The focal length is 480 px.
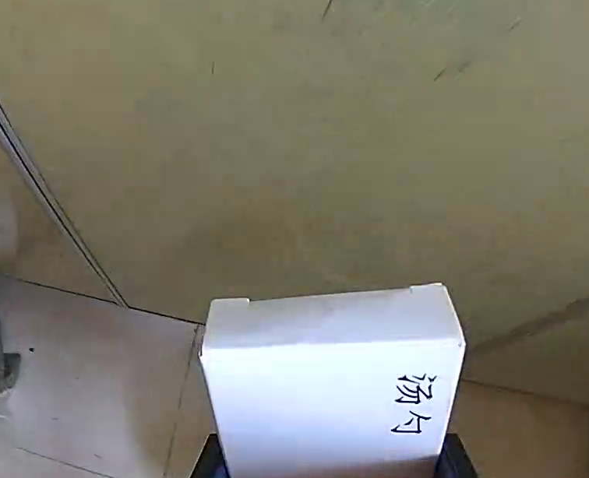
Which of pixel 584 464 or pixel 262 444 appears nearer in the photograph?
pixel 262 444

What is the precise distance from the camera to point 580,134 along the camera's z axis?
18.8cm

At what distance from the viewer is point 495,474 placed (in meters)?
0.486

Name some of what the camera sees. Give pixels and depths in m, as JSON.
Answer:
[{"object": "white box", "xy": [334, 439], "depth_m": 0.094}, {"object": "tiled floor", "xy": [86, 401], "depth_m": 0.490}]

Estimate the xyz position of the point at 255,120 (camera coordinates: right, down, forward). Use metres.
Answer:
(-0.020, -0.061, 0.238)

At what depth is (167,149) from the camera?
27.1 centimetres

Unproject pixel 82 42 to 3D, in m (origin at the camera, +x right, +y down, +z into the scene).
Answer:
(-0.101, -0.098, 0.201)

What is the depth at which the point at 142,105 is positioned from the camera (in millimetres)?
239

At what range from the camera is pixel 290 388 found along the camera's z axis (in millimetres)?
88

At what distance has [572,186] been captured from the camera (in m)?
0.219

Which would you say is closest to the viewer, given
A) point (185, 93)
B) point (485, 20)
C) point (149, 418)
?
point (485, 20)

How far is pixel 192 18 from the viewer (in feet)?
0.600

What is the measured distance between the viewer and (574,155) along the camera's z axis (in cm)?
20.0

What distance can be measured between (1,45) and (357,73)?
182mm

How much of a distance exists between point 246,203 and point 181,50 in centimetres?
12.5

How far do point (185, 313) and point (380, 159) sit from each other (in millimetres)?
340

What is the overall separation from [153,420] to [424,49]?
1.537 ft

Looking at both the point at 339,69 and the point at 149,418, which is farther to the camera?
the point at 149,418
